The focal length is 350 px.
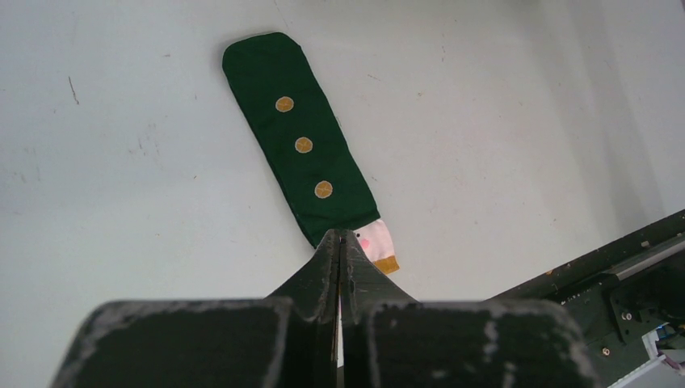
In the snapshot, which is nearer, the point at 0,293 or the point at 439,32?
the point at 0,293

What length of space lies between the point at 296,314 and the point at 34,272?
0.345m

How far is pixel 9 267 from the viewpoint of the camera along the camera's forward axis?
273 millimetres

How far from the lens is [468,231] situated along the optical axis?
397 mm

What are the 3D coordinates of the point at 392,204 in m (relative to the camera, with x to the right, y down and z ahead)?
(0.051, 0.010, 0.373)

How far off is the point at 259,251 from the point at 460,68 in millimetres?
316

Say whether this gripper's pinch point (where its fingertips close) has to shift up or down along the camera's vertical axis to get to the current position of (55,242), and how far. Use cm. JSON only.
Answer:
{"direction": "down", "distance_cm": 2.1}

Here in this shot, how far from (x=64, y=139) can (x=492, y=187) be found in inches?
17.11

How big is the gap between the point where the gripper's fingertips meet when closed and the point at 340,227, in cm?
18.4

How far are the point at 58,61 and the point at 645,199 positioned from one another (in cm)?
70.9

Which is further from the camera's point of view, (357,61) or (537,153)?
(537,153)

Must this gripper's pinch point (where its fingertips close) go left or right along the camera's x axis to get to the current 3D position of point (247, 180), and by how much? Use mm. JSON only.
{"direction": "left", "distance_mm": 91}

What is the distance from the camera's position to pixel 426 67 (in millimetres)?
405

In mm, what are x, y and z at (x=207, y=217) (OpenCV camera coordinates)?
(-126, 21, 319)

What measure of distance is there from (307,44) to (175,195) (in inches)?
7.99

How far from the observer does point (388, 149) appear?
37.9 cm

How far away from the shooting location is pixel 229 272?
319mm

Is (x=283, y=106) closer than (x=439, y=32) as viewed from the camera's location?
Yes

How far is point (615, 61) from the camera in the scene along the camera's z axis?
49.8 centimetres

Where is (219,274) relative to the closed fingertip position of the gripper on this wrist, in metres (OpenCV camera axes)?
(-0.113, 0.055, 0.167)

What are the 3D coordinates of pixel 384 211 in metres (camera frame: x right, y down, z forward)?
(0.042, 0.017, 0.370)

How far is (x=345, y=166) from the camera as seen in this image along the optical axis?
1.129 feet

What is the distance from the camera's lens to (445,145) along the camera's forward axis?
1.314 ft

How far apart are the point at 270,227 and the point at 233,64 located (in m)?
0.159

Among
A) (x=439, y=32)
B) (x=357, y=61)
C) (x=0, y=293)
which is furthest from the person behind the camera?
(x=439, y=32)

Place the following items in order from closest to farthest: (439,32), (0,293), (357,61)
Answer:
(0,293)
(357,61)
(439,32)

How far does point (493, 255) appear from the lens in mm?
404
